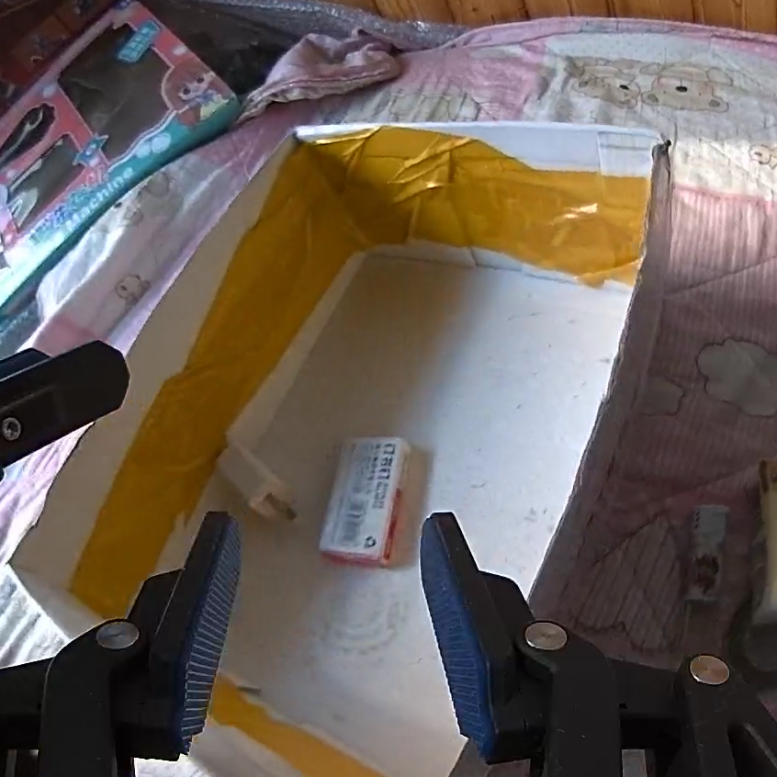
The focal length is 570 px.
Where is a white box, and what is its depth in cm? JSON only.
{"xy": [653, 205], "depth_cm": 19.1}
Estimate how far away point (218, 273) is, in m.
0.320
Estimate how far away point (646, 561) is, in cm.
23.1
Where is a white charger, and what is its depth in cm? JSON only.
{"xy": [253, 485], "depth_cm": 31.7}
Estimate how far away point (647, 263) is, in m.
0.186
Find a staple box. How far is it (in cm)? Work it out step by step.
Location: (373, 503)
Endpoints: (352, 562), (380, 436)
Size in the image = √((380 - 352)² + (562 - 436)²) = 129 px
Real size ≈ 7.1 cm
Distance = focal length · real size / size in the image = 570 · 7.1 / 129 = 31.4 cm
